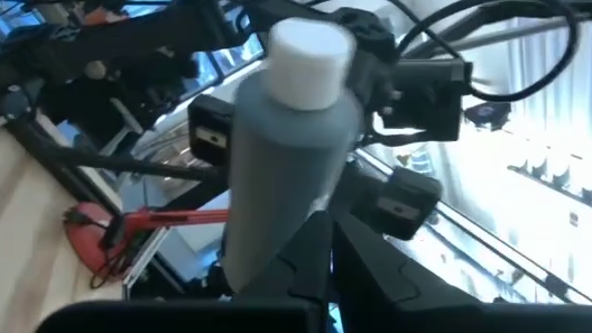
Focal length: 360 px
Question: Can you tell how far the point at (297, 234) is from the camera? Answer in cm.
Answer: 8.6 centimeters

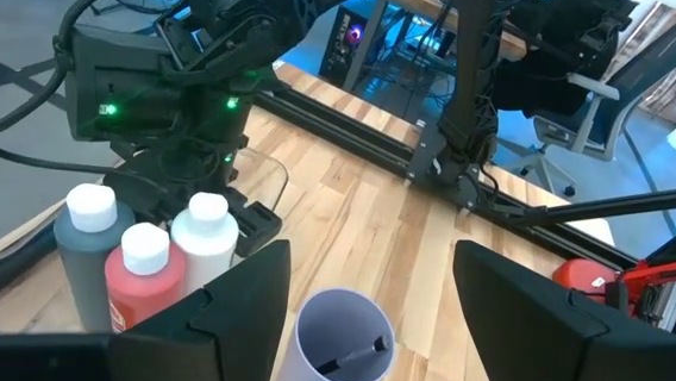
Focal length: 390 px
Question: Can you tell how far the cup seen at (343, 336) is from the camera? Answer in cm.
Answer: 32.7 centimeters

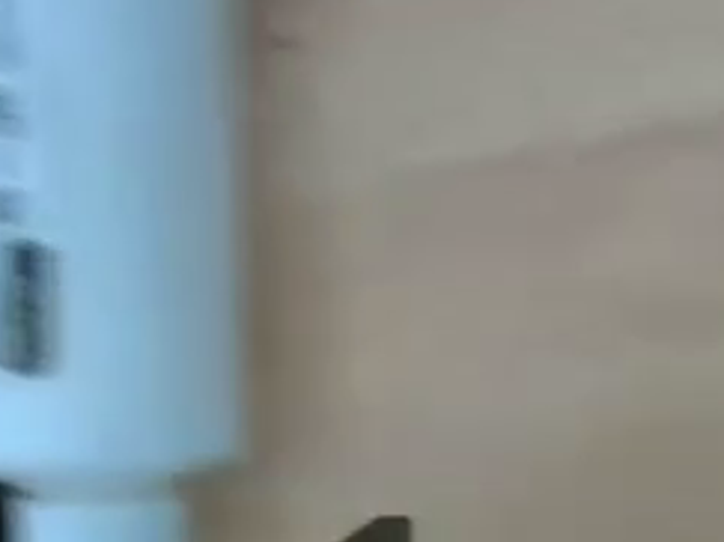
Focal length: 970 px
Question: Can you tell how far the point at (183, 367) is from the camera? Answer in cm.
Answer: 15.8 centimeters

